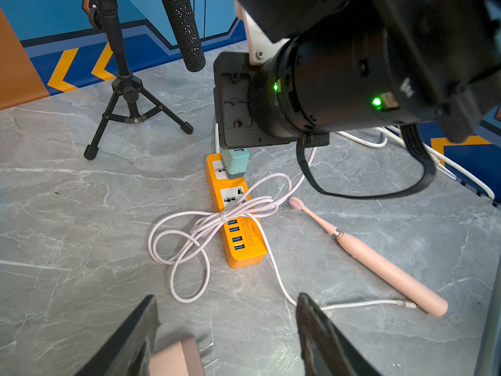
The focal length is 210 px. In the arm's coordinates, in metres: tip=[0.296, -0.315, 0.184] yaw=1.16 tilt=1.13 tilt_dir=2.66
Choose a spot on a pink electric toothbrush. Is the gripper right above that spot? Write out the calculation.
Pink electric toothbrush: pixel (392, 274)
Spot straight below the gripper: (204, 335)
Offset right in the image ≈ 0.239 m
Offset up in the image ≈ 0.064 m
Image right, in the arm's axes = (cos(yaw), sin(yaw)) = (cos(1.16), sin(1.16)) = (0.399, 0.917)
Image up, in the arm's axes = (-sin(yaw), cos(yaw)) = (-0.917, 0.399)
Move = offset right × image right + offset up × image up = 0.239 × (0.399, 0.917) + 0.064 × (-0.917, 0.399) = (0.037, 0.245) m
Target = tip + move = (0.296, -0.315) + (0.037, 0.245) = (0.333, -0.070) m
Length of the move = √(0.037² + 0.245²) = 0.248 m
Lined up (within 0.02 m)? 0.248 ≥ 0.02, so no
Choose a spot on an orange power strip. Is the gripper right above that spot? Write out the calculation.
Orange power strip: pixel (246, 250)
Spot straight below the gripper: (204, 335)
Offset right in the image ≈ 0.042 m
Offset up in the image ≈ 0.078 m
Image right, in the arm's axes = (cos(yaw), sin(yaw)) = (cos(1.16), sin(1.16)) = (0.399, 0.917)
Image up, in the arm's axes = (-sin(yaw), cos(yaw)) = (-0.917, 0.399)
Move = offset right × image right + offset up × image up = 0.042 × (0.399, 0.917) + 0.078 × (-0.917, 0.399) = (-0.055, 0.070) m
Target = tip + move = (0.296, -0.315) + (-0.055, 0.070) = (0.241, -0.245) m
Length of the move = √((-0.055)² + 0.070²) = 0.089 m
Lined up (within 0.02 m)? 0.089 ≥ 0.02, so no
